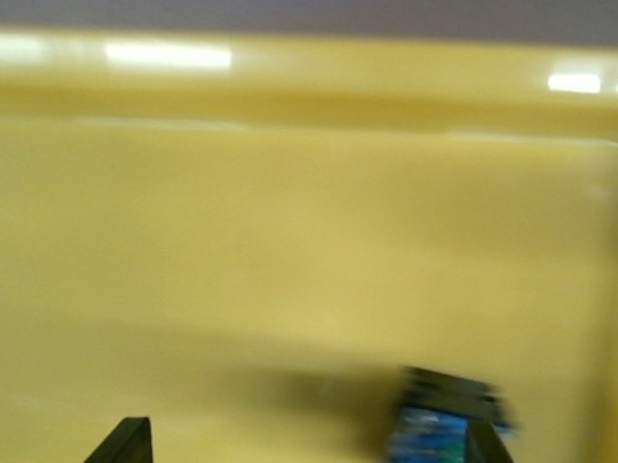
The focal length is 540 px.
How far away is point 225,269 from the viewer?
18.9 centimetres

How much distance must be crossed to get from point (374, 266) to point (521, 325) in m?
0.06

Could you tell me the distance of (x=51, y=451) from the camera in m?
0.21

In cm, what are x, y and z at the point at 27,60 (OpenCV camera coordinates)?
(-7.9, -4.8, 15.6)

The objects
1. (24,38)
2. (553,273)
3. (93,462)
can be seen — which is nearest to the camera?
(93,462)

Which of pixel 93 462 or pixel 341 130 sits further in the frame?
pixel 341 130

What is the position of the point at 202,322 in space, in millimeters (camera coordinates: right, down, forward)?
(-37, 32, 194)

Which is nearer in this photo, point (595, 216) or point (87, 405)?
point (595, 216)

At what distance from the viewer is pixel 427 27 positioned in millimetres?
163

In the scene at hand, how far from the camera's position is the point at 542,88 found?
0.14 m

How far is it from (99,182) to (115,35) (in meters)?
0.05

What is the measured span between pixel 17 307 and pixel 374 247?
0.13 meters

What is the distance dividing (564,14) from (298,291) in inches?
4.83

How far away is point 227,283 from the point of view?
190 millimetres

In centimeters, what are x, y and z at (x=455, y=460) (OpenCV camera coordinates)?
(4.6, 7.1, 16.2)

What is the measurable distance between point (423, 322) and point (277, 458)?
0.08 meters

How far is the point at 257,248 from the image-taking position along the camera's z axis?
18.6 cm

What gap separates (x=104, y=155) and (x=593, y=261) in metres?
0.17

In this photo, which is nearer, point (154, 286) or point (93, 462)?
point (93, 462)

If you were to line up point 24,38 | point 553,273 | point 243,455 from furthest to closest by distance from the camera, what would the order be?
point 243,455, point 553,273, point 24,38

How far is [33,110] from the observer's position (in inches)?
7.17

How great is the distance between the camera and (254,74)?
5.97 inches

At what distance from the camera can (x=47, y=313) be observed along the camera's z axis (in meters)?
0.20
